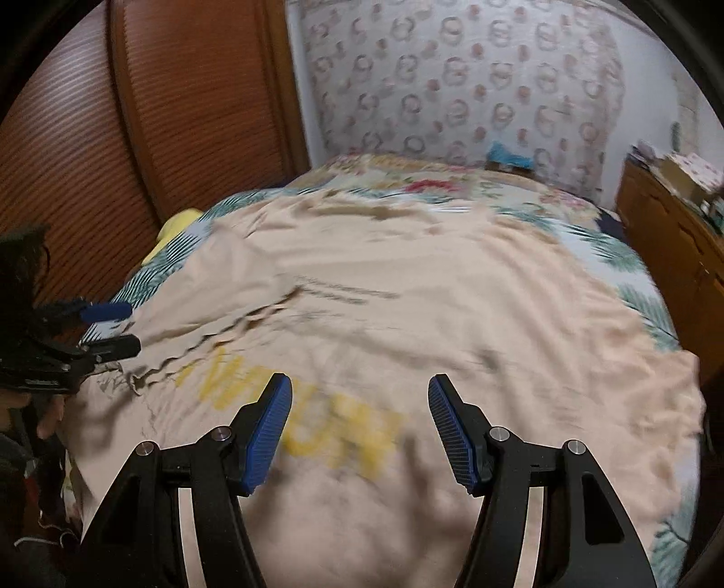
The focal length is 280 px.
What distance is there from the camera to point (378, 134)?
1.741m

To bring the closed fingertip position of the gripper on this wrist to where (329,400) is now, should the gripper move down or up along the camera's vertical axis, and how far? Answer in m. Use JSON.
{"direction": "down", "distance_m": 0.028}

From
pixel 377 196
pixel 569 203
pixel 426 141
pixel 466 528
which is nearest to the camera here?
pixel 466 528

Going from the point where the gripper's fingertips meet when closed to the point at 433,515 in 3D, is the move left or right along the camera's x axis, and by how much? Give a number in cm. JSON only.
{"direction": "right", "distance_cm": 3.9}

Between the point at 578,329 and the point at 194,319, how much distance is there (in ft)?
1.217

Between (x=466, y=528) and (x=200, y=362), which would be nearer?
(x=466, y=528)

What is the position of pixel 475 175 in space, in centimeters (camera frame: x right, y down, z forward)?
(52.0, -61.8, 112.4)

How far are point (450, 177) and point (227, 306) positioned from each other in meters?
1.139

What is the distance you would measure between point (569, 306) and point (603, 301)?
5.3 centimetres

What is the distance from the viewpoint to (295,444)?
16.7cm

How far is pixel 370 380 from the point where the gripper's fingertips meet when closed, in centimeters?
6.9

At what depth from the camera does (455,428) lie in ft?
0.275

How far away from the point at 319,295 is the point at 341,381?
0.093m

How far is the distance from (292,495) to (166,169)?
0.931 metres

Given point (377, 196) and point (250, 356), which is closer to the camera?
point (250, 356)

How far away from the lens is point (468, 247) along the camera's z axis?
0.289m

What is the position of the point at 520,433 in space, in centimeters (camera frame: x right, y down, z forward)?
(10.2, 8.1, 15.0)

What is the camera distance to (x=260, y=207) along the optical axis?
14.39 inches

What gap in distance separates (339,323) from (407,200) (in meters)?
0.192

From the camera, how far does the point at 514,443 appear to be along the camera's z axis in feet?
0.226

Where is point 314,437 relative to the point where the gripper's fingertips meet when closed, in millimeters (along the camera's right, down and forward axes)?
(-33, 48, 41)

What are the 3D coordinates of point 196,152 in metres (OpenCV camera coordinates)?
(-0.559, -0.526, 0.718)

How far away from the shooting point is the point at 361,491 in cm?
14.2

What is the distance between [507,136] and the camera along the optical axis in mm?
1396

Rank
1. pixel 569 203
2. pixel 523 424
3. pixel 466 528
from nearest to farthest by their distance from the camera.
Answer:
pixel 466 528 < pixel 523 424 < pixel 569 203

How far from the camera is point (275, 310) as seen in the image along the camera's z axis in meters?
0.253

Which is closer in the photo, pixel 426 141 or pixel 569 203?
pixel 569 203
